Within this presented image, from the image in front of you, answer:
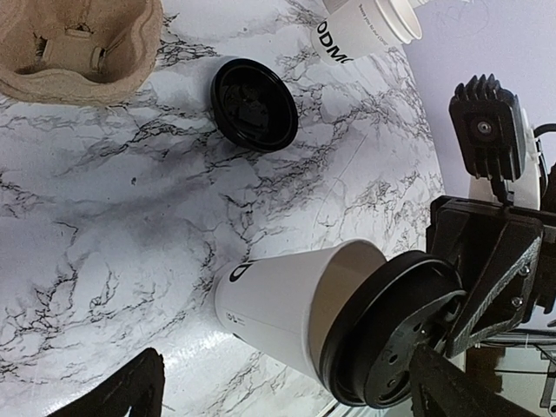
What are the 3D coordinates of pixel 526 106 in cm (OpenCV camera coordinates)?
(56.2, -24.9, 48.4)

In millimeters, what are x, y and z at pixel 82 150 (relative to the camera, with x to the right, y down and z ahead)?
(-132, -42, 158)

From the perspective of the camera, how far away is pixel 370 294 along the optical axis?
108 millimetres

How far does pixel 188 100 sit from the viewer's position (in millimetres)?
216

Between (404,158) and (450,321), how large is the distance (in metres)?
0.416

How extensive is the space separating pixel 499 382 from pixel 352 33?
3131 mm

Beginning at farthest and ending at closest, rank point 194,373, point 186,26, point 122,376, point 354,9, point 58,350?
1. point 354,9
2. point 186,26
3. point 194,373
4. point 58,350
5. point 122,376

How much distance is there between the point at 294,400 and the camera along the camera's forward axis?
0.252 metres

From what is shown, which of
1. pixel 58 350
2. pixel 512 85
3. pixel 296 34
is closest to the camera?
pixel 58 350

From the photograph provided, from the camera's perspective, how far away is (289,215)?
27.6 centimetres

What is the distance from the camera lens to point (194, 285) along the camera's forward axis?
8.02 inches

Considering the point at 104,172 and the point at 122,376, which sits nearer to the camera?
the point at 122,376

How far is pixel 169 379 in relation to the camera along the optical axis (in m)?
0.178

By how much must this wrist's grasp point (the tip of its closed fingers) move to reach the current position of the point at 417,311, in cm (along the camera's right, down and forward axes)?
(5.0, -1.6, 0.7)

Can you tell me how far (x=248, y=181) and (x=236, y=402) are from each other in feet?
0.627

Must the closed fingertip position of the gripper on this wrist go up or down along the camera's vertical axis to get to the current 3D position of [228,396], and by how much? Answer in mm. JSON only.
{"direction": "down", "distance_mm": 97}

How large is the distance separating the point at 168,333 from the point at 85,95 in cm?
16.0

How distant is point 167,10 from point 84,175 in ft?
0.542

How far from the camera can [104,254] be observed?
0.163 metres

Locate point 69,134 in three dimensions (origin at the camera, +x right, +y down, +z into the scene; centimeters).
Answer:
(-14.0, -5.2, 15.2)

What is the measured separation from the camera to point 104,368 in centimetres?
14.9

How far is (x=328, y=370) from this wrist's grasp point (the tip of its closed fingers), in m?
0.027

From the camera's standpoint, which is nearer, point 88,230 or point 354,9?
point 88,230

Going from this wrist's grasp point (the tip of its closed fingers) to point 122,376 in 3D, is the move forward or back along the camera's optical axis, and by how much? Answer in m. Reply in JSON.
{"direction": "back", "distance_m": 0.023}

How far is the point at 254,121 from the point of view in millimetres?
250

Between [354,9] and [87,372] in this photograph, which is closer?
[87,372]

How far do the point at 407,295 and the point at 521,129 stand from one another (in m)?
0.105
